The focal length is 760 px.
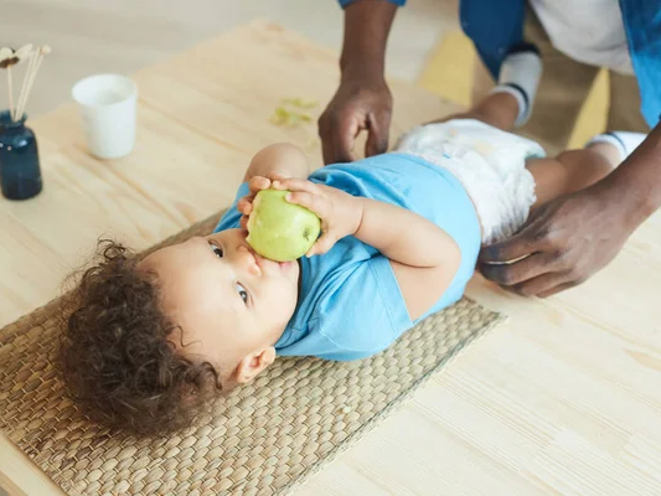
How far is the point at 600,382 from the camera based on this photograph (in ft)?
3.33

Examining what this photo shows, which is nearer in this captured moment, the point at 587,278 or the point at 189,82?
the point at 587,278

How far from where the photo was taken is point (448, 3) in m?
2.90

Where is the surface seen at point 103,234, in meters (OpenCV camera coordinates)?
(-0.35, -0.02, 1.17)

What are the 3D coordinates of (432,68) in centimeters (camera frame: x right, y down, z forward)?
(34, -60, 255)

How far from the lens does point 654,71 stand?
1.24 meters

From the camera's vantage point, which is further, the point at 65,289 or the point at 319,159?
the point at 319,159

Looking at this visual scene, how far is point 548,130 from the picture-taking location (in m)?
1.67

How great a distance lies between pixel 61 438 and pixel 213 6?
2305mm

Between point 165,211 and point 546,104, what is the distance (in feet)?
2.82

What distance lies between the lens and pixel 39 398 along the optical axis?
0.93m

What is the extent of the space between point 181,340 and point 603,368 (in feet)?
1.89

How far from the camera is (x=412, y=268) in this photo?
3.26 feet

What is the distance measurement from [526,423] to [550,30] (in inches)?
30.7

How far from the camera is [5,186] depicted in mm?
1215

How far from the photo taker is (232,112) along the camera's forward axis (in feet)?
4.83

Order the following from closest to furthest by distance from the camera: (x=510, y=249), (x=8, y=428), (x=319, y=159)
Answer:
(x=8, y=428) < (x=510, y=249) < (x=319, y=159)

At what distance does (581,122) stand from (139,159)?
1532mm

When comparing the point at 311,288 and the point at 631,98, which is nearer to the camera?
the point at 311,288

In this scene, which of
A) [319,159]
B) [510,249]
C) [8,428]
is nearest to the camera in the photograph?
[8,428]

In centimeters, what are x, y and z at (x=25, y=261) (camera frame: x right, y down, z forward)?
(-45, 2, 112)

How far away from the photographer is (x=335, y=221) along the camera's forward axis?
2.91ft

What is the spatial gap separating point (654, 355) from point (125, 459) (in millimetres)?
719
